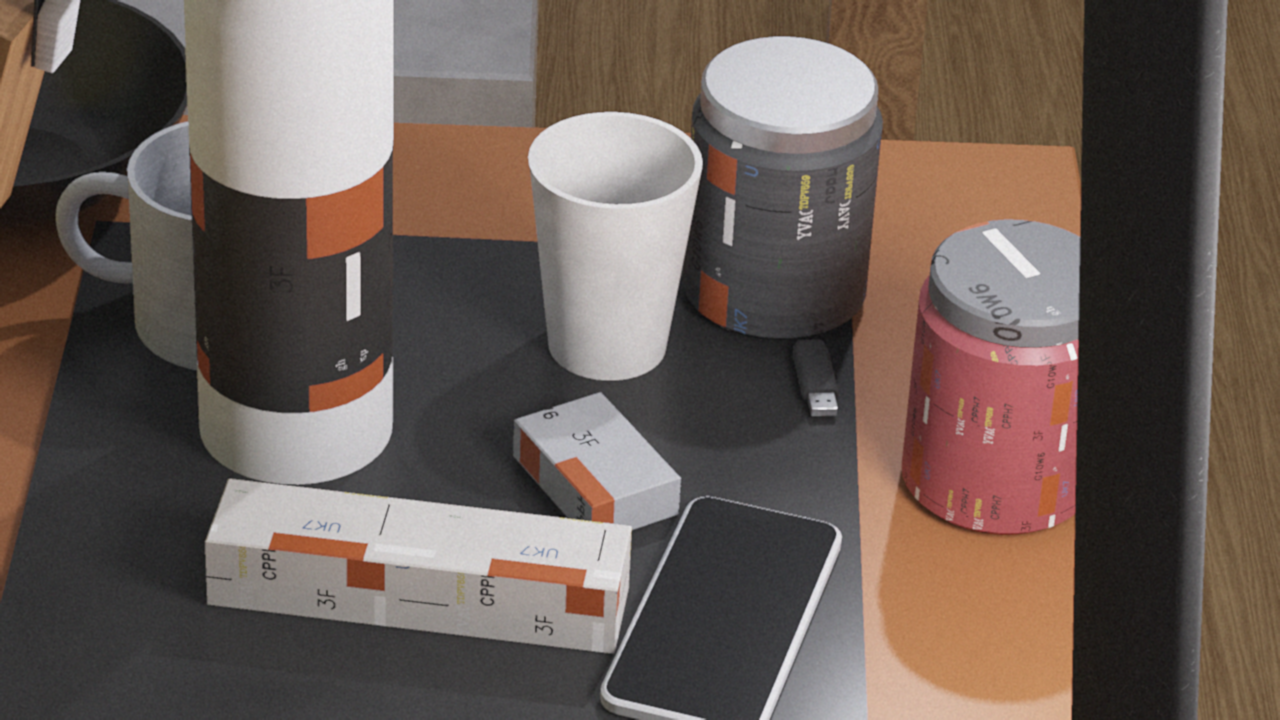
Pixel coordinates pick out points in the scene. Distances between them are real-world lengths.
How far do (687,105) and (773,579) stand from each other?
2.046 meters

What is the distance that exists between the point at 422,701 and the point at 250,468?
0.169 metres

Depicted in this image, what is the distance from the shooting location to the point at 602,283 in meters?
1.698

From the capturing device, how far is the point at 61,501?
1650mm

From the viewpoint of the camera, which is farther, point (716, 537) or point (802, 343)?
point (802, 343)

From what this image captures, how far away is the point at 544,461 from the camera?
166.0 cm

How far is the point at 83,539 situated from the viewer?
5.347ft

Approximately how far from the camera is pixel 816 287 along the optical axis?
1748 mm

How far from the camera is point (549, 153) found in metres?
1.719

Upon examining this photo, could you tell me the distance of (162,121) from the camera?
184.5 cm

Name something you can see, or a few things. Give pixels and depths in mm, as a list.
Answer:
- jar [996, 379]: 1605 mm
- box [596, 464]: 1652 mm

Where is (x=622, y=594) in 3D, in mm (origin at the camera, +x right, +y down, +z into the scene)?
(-7, 100, 1590)

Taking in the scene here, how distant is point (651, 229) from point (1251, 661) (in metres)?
1.437

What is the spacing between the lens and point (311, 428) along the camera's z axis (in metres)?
1.650

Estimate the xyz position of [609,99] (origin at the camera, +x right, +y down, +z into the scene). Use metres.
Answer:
(-0.030, -0.255, 3.634)

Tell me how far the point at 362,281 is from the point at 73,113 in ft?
1.083

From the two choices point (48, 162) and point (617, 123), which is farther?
point (48, 162)
